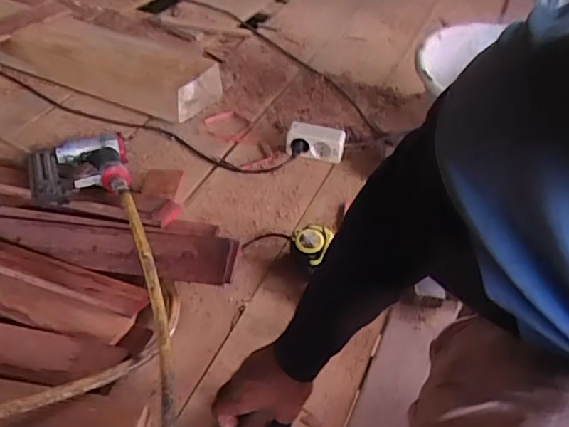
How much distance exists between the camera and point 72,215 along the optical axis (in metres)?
0.851

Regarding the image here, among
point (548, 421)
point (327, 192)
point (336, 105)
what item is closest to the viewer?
point (548, 421)

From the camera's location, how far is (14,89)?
117.4 cm

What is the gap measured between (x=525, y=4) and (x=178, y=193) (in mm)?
1536

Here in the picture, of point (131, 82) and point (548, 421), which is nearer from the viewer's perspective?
point (548, 421)

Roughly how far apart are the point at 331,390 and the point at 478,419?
0.487 m

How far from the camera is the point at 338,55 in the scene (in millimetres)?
1390

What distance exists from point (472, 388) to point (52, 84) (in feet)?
3.850

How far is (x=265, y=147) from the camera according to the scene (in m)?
1.070

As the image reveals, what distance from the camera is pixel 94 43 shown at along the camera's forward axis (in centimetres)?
117.6

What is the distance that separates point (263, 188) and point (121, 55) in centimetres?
45.1

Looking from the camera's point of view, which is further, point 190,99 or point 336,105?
point 336,105

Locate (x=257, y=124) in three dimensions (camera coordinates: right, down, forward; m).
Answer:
(-0.056, -0.188, 1.138)

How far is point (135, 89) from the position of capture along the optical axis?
1127mm

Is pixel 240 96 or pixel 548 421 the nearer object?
pixel 548 421

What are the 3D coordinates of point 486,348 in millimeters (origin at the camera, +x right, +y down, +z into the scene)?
(122, 82, 325)

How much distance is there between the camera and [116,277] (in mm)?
790

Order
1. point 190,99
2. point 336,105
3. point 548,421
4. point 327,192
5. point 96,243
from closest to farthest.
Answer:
point 548,421
point 96,243
point 327,192
point 190,99
point 336,105

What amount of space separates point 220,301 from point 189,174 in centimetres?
29.8

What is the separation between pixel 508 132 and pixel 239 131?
909 millimetres

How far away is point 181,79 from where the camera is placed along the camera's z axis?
3.572 ft

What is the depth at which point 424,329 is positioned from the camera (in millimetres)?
781

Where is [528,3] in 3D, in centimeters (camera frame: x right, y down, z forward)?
(87.0, -74.8, 190.0)
